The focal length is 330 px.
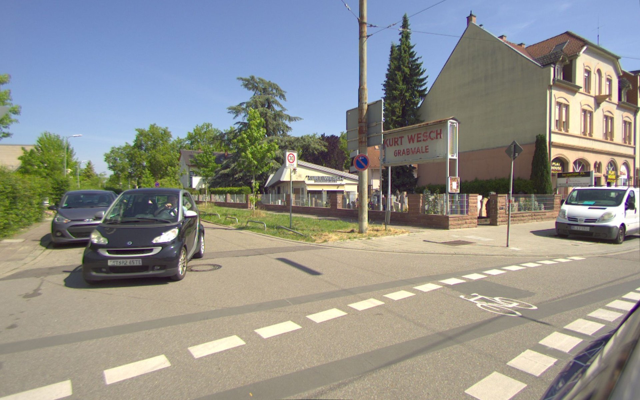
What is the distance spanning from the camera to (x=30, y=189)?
13.1 meters

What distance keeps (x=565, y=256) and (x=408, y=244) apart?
3.80 m

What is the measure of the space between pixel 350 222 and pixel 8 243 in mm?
12469

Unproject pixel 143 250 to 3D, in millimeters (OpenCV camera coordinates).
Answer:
(-2794, 844, 5360)

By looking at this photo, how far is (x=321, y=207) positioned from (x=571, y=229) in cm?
1277

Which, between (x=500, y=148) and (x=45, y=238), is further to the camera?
(x=500, y=148)

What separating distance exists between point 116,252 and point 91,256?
0.36 meters

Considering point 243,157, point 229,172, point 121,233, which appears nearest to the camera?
point 121,233

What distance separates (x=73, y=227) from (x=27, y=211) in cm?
667

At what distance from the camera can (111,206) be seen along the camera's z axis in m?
5.80

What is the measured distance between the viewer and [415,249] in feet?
28.6

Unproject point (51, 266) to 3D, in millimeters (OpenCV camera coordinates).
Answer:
(-5206, 1335, 6510)

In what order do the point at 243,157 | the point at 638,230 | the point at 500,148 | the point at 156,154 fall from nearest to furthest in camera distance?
the point at 638,230 < the point at 243,157 < the point at 500,148 < the point at 156,154

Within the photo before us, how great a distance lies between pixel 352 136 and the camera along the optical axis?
12656 millimetres

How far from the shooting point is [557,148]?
79.1 ft

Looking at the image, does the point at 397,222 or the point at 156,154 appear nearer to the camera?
the point at 397,222

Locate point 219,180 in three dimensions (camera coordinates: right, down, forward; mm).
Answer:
(-18047, -2897, 62375)

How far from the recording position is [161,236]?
5474 mm

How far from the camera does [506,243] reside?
33.0 ft

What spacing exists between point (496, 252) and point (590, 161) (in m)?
26.0

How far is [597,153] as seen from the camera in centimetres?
2723

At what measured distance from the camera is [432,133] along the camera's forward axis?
15241mm

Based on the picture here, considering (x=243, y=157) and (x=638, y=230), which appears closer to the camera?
(x=638, y=230)
